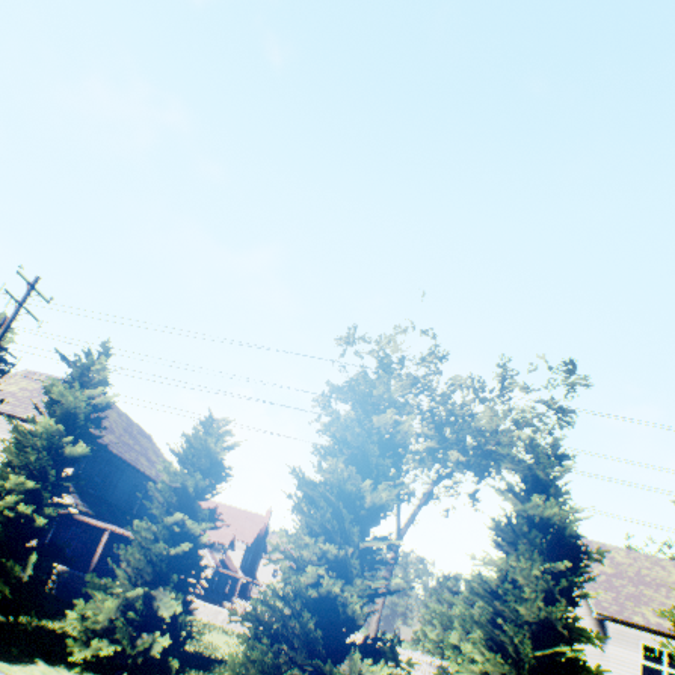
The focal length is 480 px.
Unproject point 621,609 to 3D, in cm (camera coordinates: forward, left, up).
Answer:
(2194, -1257, -1228)

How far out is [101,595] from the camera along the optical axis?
13.1 m

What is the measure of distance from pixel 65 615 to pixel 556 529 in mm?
19079

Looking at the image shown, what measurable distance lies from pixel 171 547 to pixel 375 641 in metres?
6.67

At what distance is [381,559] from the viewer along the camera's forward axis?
49.4 ft

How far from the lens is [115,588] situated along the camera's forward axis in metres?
13.1

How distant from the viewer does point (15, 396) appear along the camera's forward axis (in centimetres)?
2708

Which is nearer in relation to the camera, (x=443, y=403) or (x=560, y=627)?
(x=560, y=627)

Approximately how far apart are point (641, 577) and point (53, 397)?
28672mm

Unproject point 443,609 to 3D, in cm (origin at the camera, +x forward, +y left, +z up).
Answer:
(6671, -1469, -3862)

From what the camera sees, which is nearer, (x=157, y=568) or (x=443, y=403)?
(x=157, y=568)

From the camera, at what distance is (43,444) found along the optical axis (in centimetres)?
1571

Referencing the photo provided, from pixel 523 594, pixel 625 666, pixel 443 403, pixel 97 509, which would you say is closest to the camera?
pixel 523 594

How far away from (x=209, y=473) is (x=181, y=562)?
2953 millimetres

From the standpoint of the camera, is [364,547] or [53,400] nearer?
[364,547]

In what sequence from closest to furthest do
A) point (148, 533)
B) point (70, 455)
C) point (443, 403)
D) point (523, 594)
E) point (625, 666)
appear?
point (523, 594)
point (148, 533)
point (70, 455)
point (625, 666)
point (443, 403)

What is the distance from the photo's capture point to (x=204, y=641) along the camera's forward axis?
21.7 metres

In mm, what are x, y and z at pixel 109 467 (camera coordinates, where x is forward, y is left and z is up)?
(26049, 13118, -7561)

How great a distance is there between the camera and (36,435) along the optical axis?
16330 millimetres

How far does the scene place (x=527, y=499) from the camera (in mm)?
15212

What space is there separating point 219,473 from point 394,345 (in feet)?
50.3

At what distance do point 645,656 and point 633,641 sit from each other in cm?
1118

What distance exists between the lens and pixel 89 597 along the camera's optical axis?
19776mm
